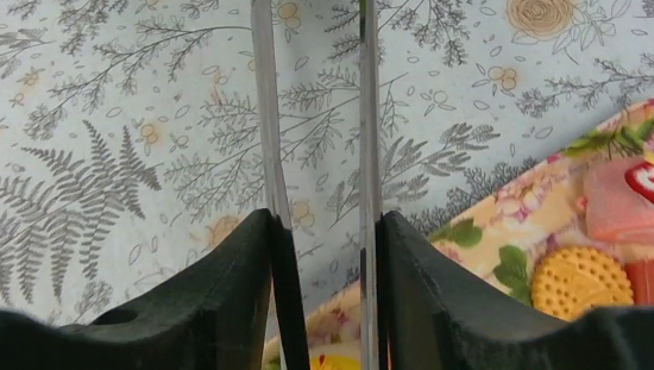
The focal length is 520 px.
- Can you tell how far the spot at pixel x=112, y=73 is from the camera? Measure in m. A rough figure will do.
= 0.33
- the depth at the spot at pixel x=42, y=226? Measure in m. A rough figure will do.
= 0.31
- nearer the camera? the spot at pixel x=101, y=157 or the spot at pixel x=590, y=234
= spot at pixel x=590, y=234
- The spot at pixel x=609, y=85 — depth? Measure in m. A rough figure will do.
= 0.29
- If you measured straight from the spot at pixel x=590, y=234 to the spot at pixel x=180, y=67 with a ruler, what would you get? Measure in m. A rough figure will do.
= 0.26
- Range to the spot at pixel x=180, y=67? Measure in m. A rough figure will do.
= 0.33
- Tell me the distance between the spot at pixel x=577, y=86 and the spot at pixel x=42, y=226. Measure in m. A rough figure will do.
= 0.33
